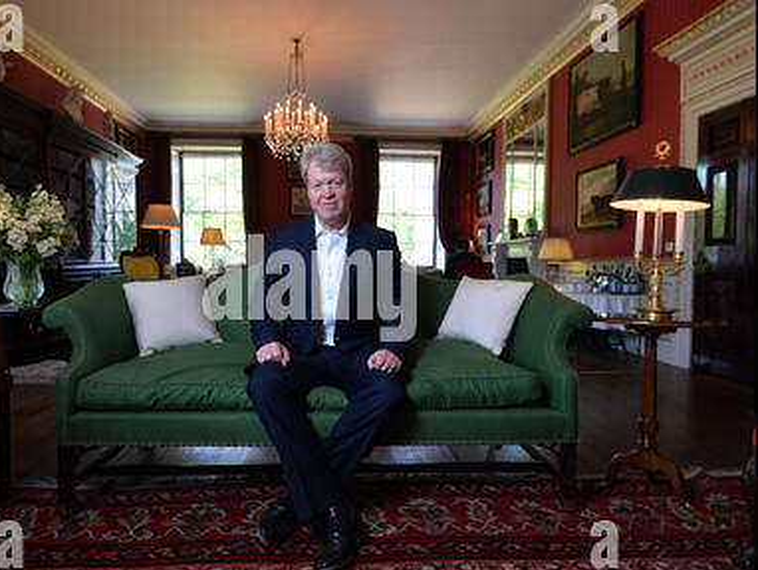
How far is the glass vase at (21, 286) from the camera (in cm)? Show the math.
Edges: (24, 263), (24, 307)
True span ~ 18.5 cm
Span in pixels = 307 - 263 = 44 px
Focal length ~ 510 px
Distance = focal length * true span / span in pixels = 510 * 18.5 / 44 = 214.4 cm
